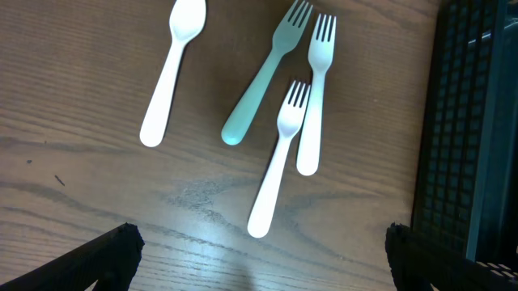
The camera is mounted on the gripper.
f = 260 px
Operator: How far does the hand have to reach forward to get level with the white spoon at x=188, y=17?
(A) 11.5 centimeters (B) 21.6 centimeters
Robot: B
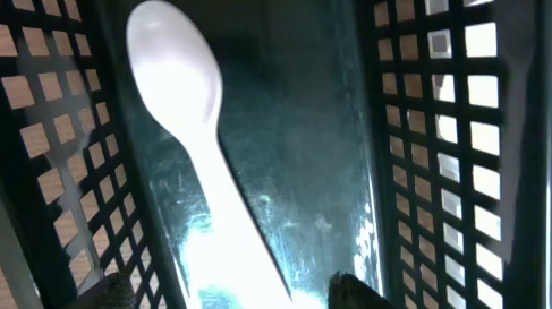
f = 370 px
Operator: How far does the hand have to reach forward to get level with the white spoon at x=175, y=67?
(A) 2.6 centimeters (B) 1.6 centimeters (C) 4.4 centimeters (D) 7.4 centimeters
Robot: D
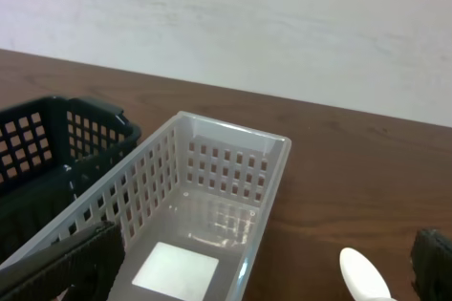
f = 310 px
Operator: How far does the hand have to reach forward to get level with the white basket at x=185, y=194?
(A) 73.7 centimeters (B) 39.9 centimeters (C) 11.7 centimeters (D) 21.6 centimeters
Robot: D
